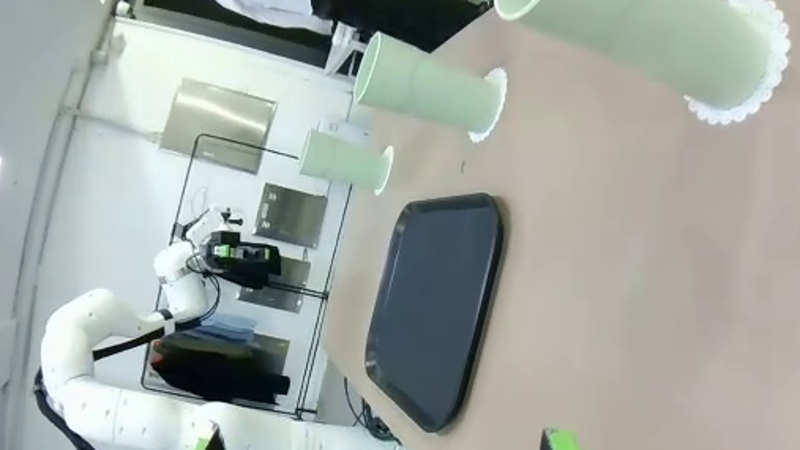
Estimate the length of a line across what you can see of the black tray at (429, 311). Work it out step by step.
Real size ≈ 26.8 cm
Edge pixels: (405, 412), (458, 196)
Size in pixels = √((458 − 405)² + (412 − 196)²) = 222 px
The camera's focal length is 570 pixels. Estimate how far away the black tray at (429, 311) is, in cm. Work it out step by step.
Depth = focal length × real size / size in pixels = 570 × 26.8 / 222 = 68.8 cm
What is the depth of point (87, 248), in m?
3.978
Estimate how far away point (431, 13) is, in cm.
237.8
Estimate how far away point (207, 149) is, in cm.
419.7
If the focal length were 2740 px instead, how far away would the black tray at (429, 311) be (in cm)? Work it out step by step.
Depth = focal length × real size / size in pixels = 2740 × 26.8 / 222 = 330.8 cm
